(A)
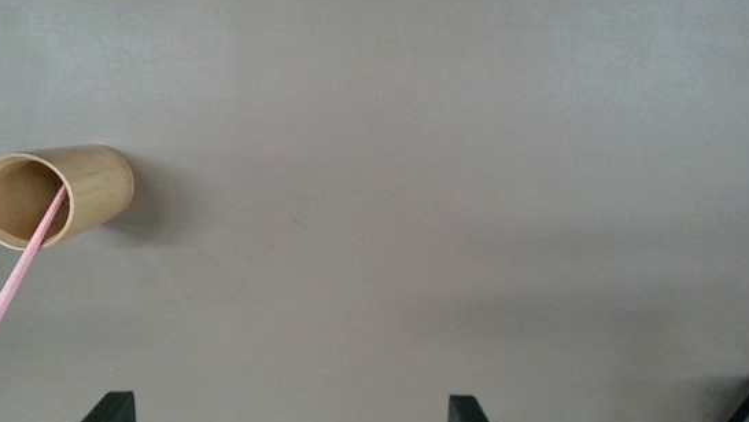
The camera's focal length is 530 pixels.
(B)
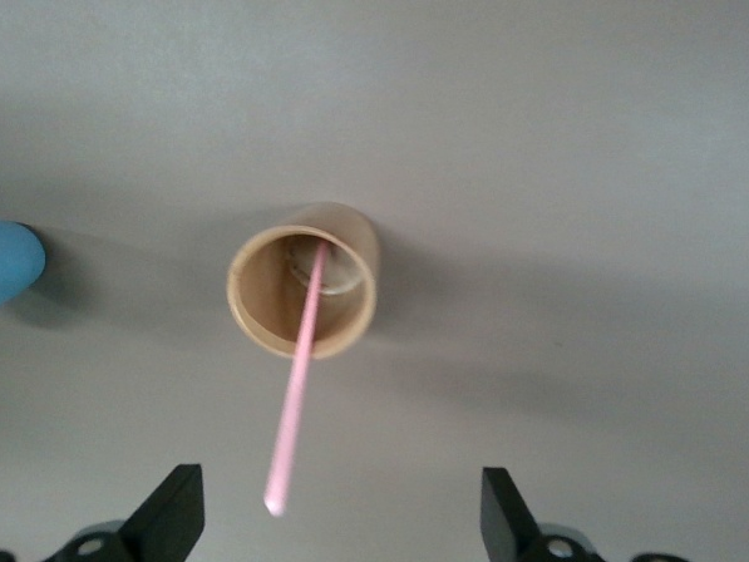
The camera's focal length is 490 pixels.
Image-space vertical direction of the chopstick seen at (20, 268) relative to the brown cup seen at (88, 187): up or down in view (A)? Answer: down
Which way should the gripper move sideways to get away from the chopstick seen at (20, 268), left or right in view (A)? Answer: right
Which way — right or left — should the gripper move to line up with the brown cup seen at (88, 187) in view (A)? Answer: left
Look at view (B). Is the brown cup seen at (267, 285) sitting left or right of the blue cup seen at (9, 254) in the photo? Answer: right
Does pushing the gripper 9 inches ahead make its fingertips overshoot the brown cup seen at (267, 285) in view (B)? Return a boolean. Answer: true
